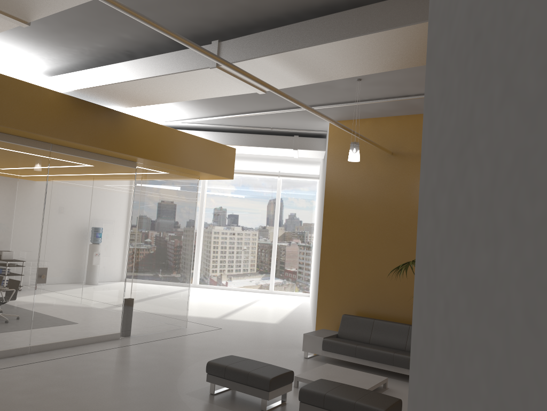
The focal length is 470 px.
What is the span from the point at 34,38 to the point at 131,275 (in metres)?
4.39

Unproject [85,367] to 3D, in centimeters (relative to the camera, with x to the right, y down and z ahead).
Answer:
(-272, 233, 684)

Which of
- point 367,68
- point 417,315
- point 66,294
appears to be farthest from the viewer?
point 66,294

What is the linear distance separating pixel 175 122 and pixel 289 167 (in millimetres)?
6409

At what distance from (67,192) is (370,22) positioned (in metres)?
5.63

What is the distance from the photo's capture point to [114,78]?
6634 mm

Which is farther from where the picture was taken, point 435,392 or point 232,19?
point 232,19

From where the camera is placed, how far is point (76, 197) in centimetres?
793

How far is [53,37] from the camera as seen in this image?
634 cm

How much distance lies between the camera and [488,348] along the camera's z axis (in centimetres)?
86

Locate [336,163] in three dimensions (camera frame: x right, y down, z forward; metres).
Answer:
(1.26, -0.84, 9.48)

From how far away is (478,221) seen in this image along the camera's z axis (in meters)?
0.95

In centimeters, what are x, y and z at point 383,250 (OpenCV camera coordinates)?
(204, 84, 877)

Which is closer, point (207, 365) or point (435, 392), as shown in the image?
point (435, 392)

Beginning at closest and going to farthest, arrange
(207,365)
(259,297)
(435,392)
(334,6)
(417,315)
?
(435,392)
(417,315)
(334,6)
(207,365)
(259,297)

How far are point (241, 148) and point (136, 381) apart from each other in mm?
6219

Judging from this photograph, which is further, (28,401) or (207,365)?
(207,365)

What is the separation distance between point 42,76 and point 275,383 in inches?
250

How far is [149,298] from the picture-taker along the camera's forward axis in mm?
9274

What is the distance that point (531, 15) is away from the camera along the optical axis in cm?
78

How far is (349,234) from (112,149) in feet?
15.0

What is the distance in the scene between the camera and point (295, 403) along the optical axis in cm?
600

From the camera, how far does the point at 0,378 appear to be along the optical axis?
20.1 feet
